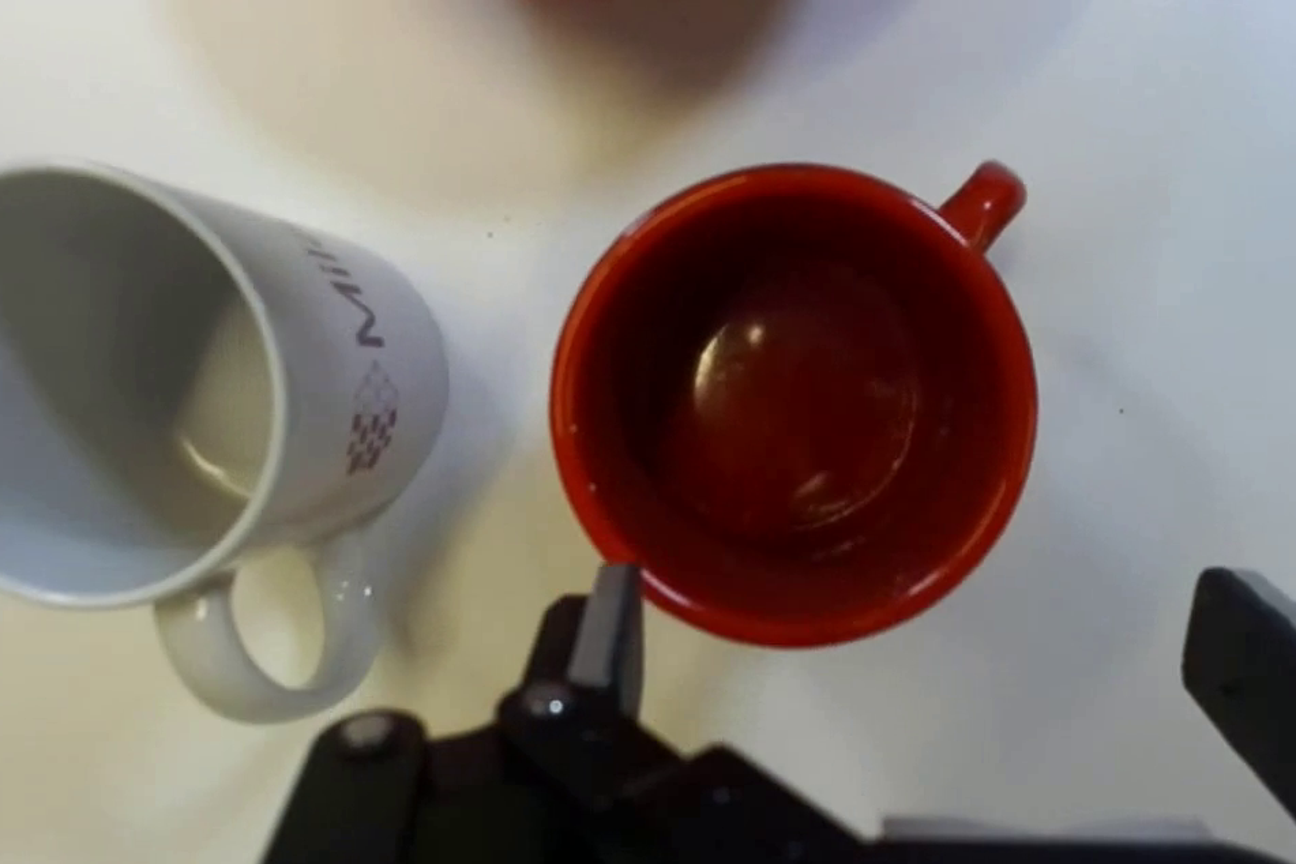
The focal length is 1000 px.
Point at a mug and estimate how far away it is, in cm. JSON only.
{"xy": [791, 394], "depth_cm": 26.6}
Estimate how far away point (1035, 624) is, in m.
0.275
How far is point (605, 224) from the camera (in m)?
0.269
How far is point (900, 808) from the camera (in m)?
0.285
